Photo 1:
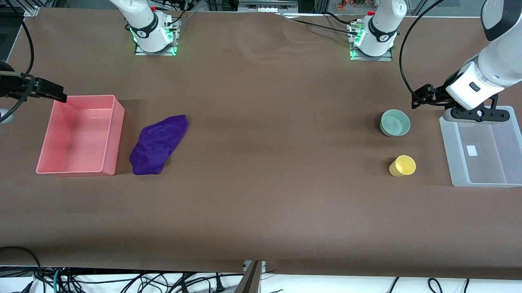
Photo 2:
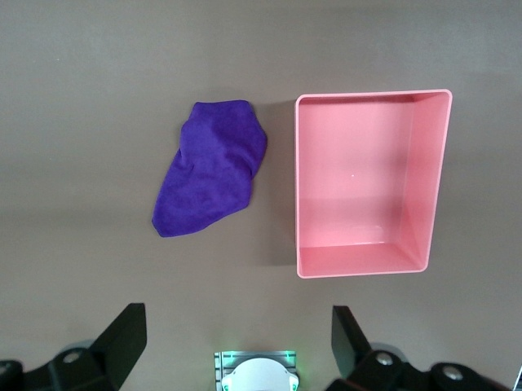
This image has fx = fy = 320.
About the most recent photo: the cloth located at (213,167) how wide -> about 15.5 centimeters
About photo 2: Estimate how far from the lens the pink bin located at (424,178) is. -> about 56.0 centimeters
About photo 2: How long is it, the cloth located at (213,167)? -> about 28.1 centimeters
